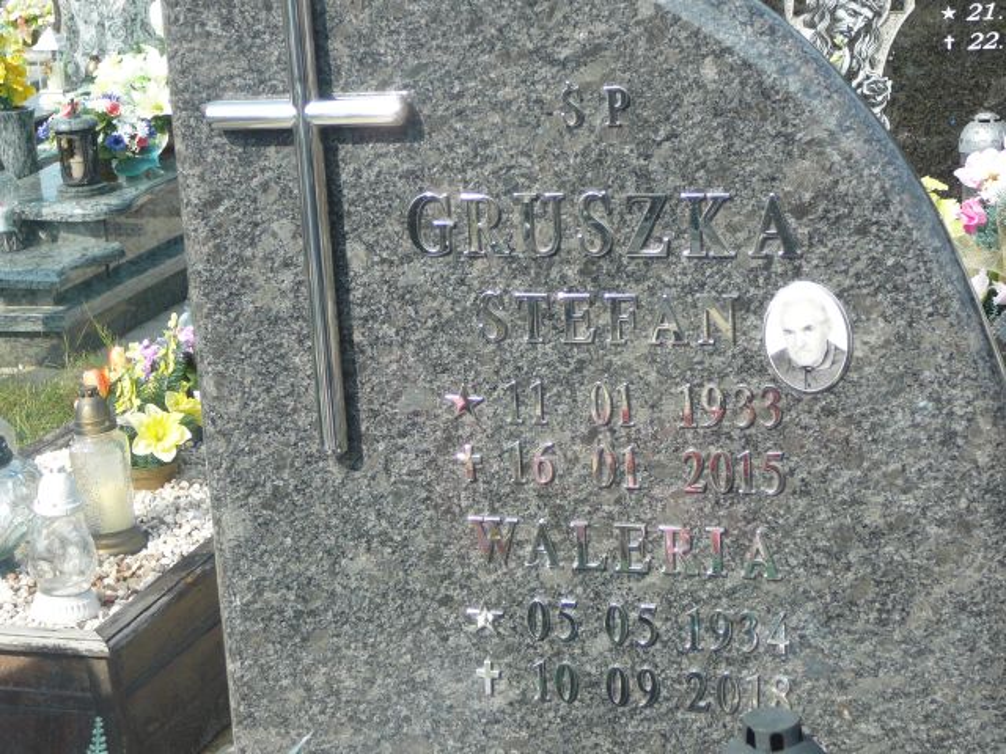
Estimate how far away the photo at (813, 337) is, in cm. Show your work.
Edge pixels: (807, 280), (807, 393)
Real size ≈ 9.0 cm
Size in the image = 393 - 280 = 113 px
Focal length ≈ 2230 px
Distance from the camera = focal length * real size / size in the image = 2230 * 9.0 / 113 = 177.6 cm
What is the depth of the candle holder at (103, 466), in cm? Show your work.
Edge pixels: (84, 377), (118, 554)
Real size ≈ 28.4 cm
Size in the image = sqrt((118 - 84)^2 + (554 - 377)^2) = 180 px
Distance from the camera = focal length * real size / size in the image = 2230 * 28.4 / 180 = 351.8 cm
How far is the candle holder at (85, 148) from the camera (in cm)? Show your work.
Edge pixels: (72, 99), (83, 197)
Real size ≈ 28.0 cm
Size in the image = sqrt((83 - 72)^2 + (197 - 99)^2) = 99 px
Distance from the camera = focal length * real size / size in the image = 2230 * 28.0 / 99 = 630.7 cm
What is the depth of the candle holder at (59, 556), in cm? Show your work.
Edge pixels: (59, 467), (65, 625)
Real size ≈ 23.0 cm
Size in the image = sqrt((65 - 59)^2 + (625 - 467)^2) = 158 px
Distance from the camera = focal length * real size / size in the image = 2230 * 23.0 / 158 = 324.6 cm
